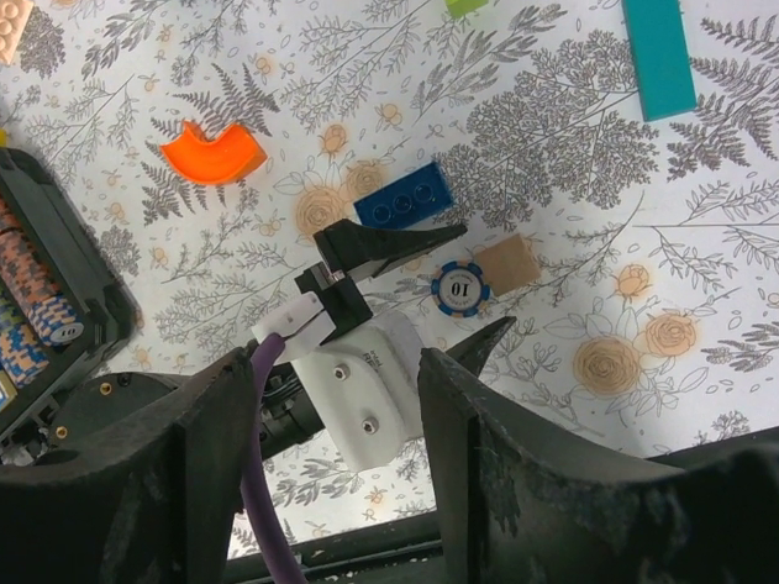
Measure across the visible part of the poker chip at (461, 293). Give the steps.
Real size ≈ 3.9 cm
Edges: (448, 263), (471, 315)
Size in pixels = √((471 - 448)² + (315 - 263)²) = 57 px
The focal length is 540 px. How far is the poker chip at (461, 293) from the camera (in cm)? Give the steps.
Depth = focal length × real size / size in pixels = 540 × 3.9 / 57 = 36.9 cm
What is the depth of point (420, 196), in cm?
36.2
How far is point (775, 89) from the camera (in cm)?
29.3
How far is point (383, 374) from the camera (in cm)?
17.2
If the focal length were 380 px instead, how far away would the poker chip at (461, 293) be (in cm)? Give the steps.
Depth = focal length × real size / size in pixels = 380 × 3.9 / 57 = 26.0 cm
